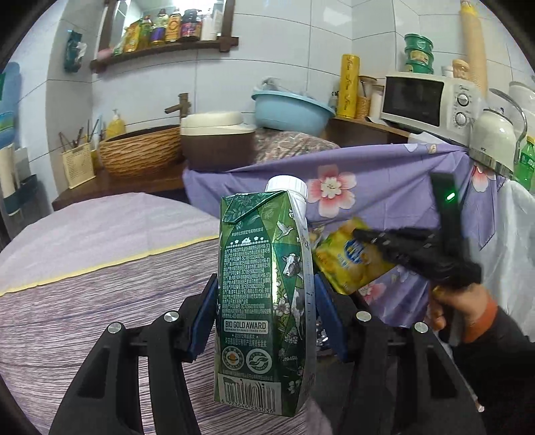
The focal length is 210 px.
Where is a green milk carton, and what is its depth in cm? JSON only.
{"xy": [266, 304], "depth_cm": 8.5}
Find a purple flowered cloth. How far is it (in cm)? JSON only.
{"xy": [381, 184], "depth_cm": 51.0}
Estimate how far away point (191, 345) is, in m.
0.064
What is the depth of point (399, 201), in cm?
50.2
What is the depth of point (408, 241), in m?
0.178
